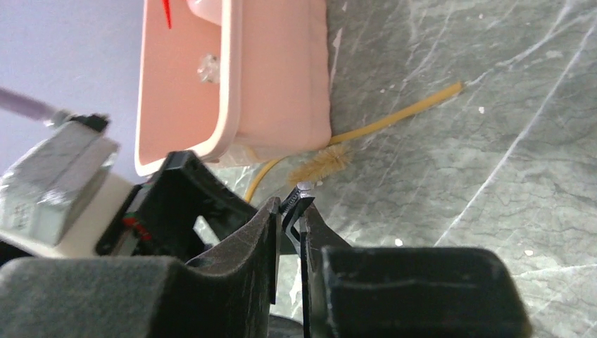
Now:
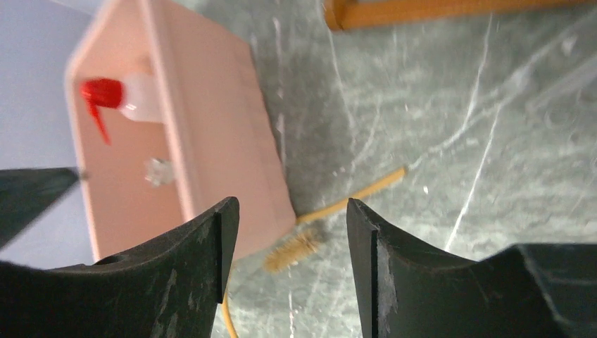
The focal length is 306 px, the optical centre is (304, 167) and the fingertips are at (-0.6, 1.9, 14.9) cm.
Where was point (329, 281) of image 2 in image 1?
[350, 205]
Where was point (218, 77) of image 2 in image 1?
out of view
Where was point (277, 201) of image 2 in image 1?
[315, 110]
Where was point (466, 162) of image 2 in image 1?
[540, 78]
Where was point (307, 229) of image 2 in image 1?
[340, 146]
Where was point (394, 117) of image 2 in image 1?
[464, 28]
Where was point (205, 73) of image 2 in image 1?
out of view
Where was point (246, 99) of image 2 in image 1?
[309, 5]
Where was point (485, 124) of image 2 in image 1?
[577, 32]
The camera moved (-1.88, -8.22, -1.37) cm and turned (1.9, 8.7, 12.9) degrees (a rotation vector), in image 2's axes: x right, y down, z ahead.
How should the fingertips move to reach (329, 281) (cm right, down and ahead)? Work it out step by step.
Same point in image 1: (350, 205)
Lens distortion: small
Corrected for the turn = (350, 205) rotated by (-1.9, -8.7, -12.9) degrees = (312, 209)
Shift in y = 209 - 281 = -72 px
Pixels from centre = 209 - 167 = 42 px
Depth = (focal length * move down - pixels from centre * move ahead) / shift = (306 * (-8.22) - 42 * (-1.37)) / (-72) = (-2515.32 - (-57.54)) / (-72) = -2457.78 / (-72) = 34.1 cm
Right of the camera = (x - centre x) * depth / focal length = (329 - 304) * 34.1 / 306 = 2.8 cm
Down from the camera = (y - centre y) * depth / focal length = (281 - 167) * 34.1 / 306 = 12.7 cm
Offset = (right, down, depth) - fingertips = (2.8, 12.7, 34.1) - (-0.6, 1.9, 14.9) = (3.4, 10.8, 19.2) cm
If I closed now, would that point be between the fingertips? no
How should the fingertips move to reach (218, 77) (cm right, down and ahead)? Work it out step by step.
Same point in image 1: out of view, so can't triangulate
Estimated depth ≈ 30.4 cm
Right of the camera = (x - centre x) * depth / focal length = (218 - 304) * 30.4 / 306 = -8.5 cm
Down from the camera = (y - centre y) * depth / focal length = (77 - 167) * 30.4 / 306 = -8.9 cm
Offset = (right, down, depth) - fingertips = (-8.5, -8.9, 30.4) - (-0.6, 1.9, 14.9) = (-7.9, -10.8, 15.5) cm
If I closed now, would that point be between the fingertips? no
